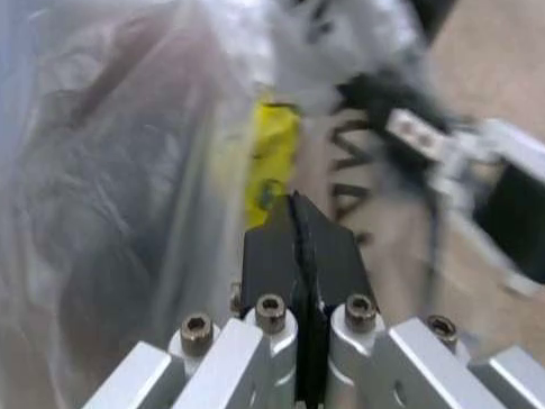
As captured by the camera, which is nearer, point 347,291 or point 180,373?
point 180,373

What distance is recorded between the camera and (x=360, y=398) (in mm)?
90

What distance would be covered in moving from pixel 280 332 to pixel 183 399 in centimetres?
2.9

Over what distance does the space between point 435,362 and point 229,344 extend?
41 millimetres

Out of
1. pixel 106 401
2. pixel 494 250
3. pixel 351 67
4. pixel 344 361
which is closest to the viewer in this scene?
pixel 106 401

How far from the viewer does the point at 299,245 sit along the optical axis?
0.382 ft

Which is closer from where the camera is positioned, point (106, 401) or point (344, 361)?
point (106, 401)

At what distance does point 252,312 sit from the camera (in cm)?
9.1

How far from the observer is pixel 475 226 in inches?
6.88

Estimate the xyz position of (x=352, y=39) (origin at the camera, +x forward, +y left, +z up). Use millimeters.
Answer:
(195, -42, 65)

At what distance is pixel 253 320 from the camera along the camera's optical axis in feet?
0.293

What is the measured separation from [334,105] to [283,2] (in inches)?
2.09

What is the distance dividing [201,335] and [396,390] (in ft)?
0.146

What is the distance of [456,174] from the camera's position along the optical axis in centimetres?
18.2

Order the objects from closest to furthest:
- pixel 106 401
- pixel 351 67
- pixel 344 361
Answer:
pixel 106 401 < pixel 344 361 < pixel 351 67

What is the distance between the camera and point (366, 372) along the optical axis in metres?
0.086

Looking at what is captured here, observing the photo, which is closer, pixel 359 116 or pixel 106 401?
pixel 106 401

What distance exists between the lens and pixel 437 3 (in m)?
0.658

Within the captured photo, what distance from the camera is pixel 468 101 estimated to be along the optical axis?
0.808 meters

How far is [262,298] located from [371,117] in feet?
0.470

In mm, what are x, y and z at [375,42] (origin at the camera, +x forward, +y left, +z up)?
(194, -54, 64)

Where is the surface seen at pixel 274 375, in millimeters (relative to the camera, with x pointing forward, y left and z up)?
(86, -1, -31)
